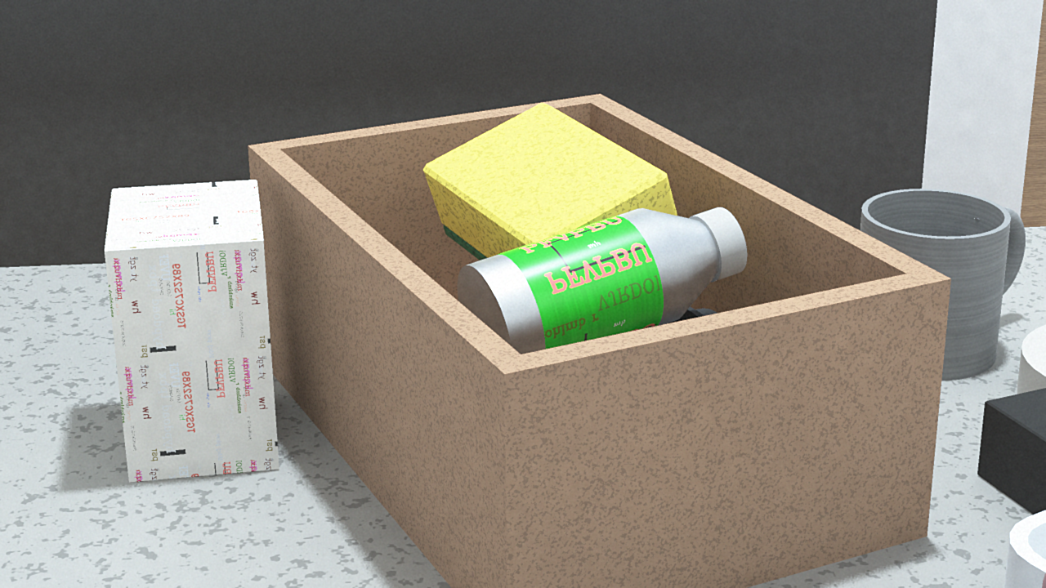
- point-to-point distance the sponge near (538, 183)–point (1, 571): 29 centimeters
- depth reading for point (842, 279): 76 centimeters
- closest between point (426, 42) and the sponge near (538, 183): The sponge near (538, 183)
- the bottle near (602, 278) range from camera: 72 centimeters
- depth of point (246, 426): 81 centimeters
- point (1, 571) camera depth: 74 centimeters
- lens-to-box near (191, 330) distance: 79 centimeters
